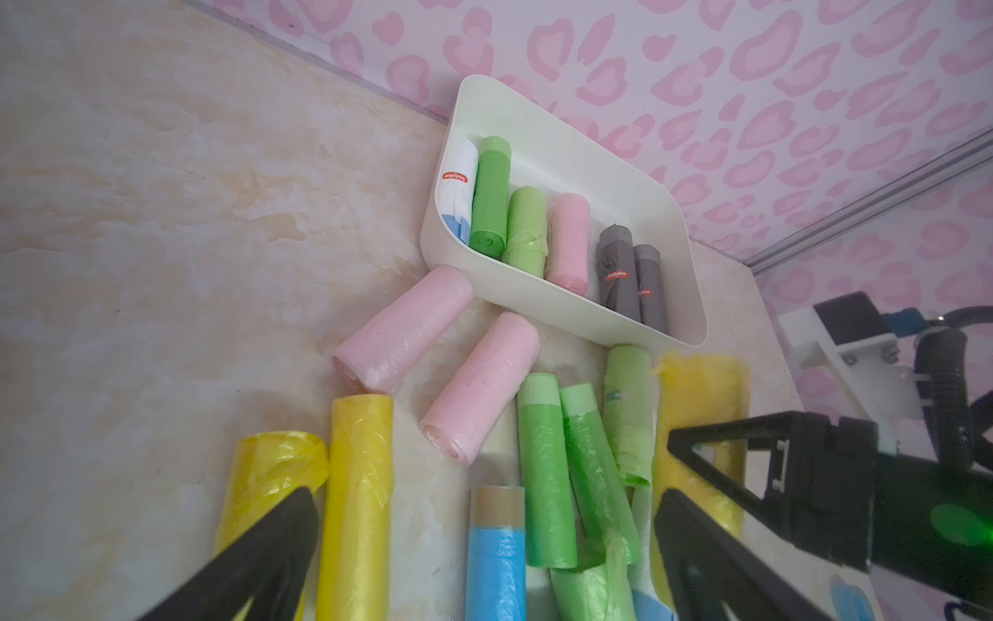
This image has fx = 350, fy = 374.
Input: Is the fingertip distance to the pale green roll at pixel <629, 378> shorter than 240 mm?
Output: no
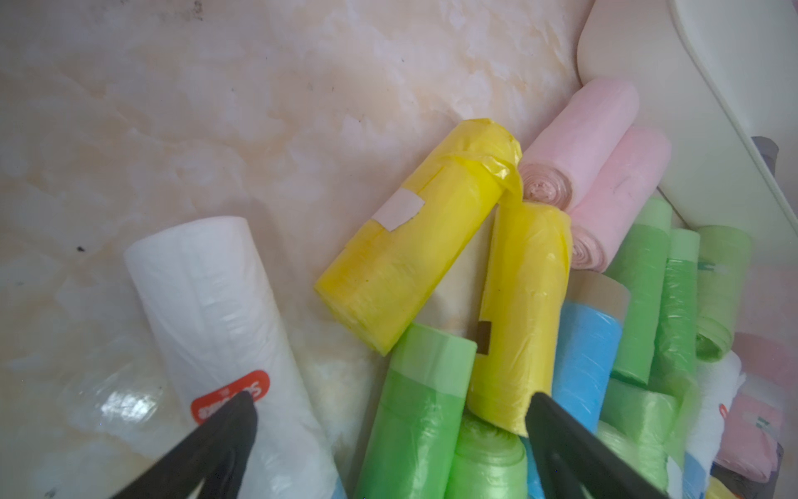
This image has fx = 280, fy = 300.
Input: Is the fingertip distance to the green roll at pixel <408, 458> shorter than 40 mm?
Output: no
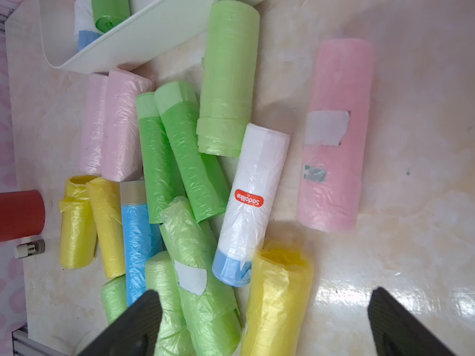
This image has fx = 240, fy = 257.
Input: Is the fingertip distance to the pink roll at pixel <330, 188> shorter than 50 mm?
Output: no
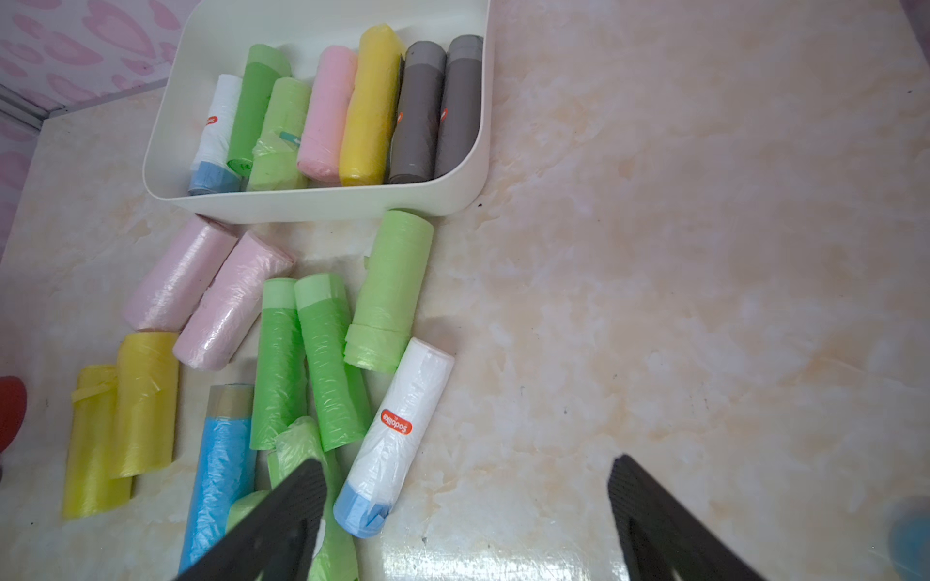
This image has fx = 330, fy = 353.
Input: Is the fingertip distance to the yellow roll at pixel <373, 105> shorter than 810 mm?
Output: yes
